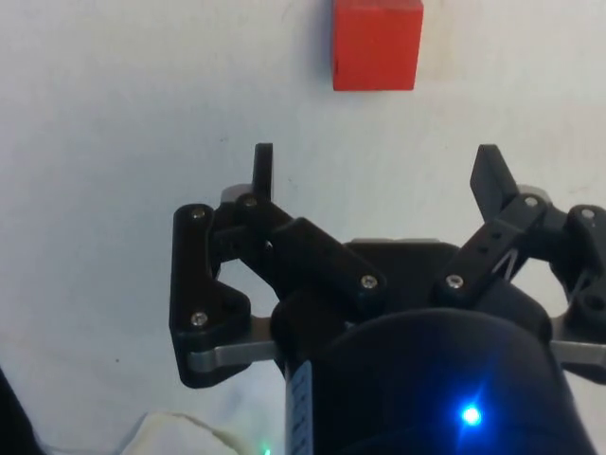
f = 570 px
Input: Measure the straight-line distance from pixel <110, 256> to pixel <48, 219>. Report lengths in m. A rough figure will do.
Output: 0.06
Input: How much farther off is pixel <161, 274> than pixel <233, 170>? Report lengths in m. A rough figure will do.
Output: 0.07
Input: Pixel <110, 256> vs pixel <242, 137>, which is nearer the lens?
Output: pixel <242, 137>
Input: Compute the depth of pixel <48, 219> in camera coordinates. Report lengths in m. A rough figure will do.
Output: 0.47
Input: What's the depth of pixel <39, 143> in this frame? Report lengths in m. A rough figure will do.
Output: 0.43
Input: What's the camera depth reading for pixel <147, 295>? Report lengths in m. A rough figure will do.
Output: 0.53
